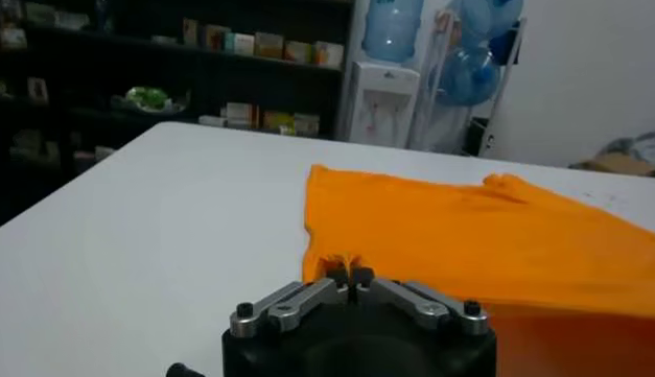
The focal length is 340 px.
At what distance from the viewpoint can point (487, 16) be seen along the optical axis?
1.502 m

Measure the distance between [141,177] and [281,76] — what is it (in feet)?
5.202

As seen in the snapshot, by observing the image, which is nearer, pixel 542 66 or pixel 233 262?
pixel 233 262

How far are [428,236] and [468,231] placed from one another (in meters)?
0.068

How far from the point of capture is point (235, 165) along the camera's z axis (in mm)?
563

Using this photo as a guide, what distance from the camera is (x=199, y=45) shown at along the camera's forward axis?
1836 mm

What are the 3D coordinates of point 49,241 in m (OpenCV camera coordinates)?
(-0.273, 0.052, 0.335)

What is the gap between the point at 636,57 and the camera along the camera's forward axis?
197.8cm

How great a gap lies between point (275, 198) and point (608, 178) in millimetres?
788

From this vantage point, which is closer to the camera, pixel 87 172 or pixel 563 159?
pixel 87 172

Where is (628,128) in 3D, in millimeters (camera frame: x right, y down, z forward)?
(1916, -379, 2150)

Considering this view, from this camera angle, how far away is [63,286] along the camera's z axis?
28.9cm

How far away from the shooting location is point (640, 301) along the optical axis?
14.78 inches

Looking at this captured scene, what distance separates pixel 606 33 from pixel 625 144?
2.316 ft

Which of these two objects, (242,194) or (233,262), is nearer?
(233,262)

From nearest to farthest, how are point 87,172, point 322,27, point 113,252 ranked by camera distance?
point 113,252
point 87,172
point 322,27

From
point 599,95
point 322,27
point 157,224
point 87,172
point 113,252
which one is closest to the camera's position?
point 113,252

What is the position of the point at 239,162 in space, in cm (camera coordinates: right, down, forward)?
(-14.7, -4.4, 57.5)

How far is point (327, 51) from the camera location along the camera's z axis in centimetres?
167.3

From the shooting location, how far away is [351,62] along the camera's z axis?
1.832 metres

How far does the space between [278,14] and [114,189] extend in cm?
167.1

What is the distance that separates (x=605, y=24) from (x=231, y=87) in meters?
2.140

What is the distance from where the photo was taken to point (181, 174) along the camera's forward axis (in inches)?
19.89
